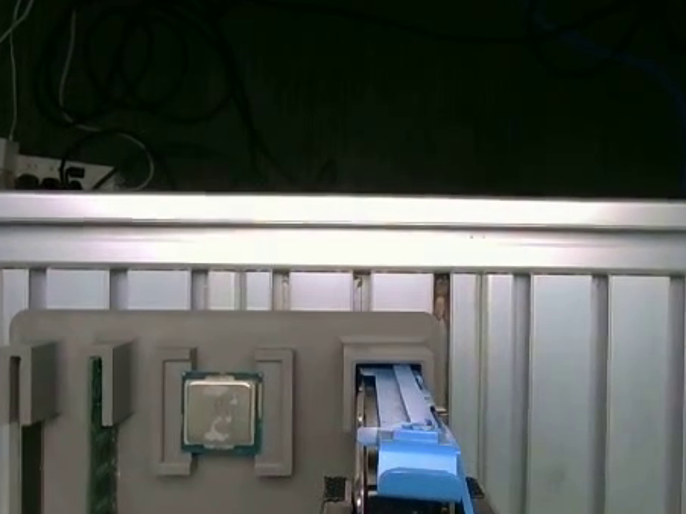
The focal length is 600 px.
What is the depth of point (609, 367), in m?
0.299
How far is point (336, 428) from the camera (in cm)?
28.8
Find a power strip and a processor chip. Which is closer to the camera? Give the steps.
Power strip: at (8, 164), depth ≈ 110.6 cm
Processor chip: at (221, 400), depth ≈ 27.4 cm
Depths: 27.4 < 110.6
Closer: processor chip
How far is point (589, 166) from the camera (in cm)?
112.2
